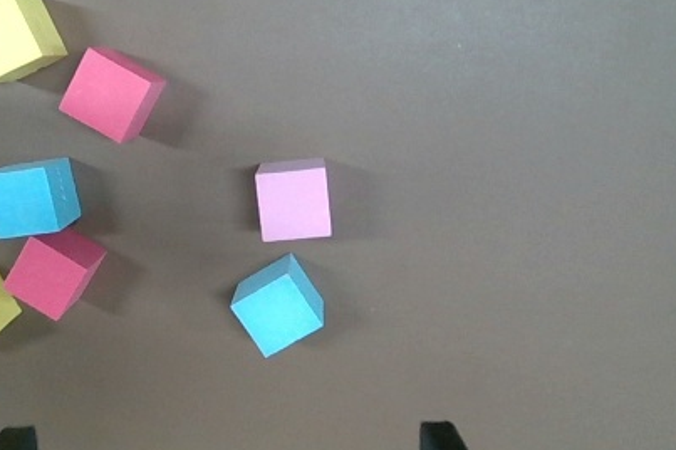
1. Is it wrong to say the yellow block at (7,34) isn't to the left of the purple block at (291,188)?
yes
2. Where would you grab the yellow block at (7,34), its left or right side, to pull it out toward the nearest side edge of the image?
left
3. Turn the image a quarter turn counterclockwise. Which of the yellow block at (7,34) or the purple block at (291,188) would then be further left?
the yellow block
